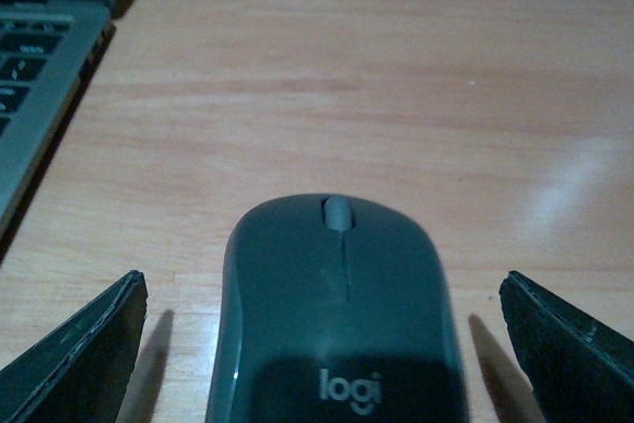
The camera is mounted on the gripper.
Input: Check whether the laptop located at (0, 132) sits less than 7 inches away from the jaw tips. Reply YES or NO.
Output: YES
Input: Q: how far are the fingertips from the dark grey mouse located at (338, 329)?
Output: approximately 0.6 inches
